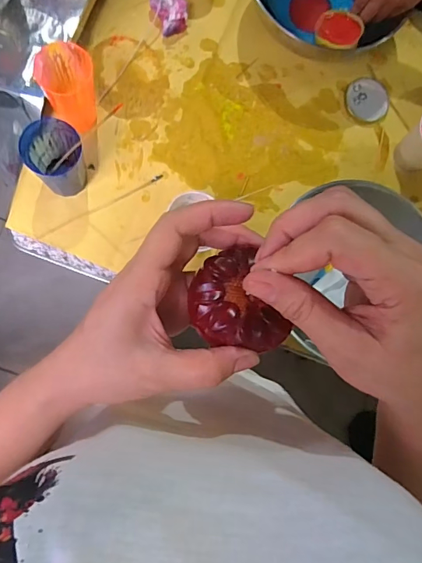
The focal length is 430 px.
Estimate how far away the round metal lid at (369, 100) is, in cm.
67.9
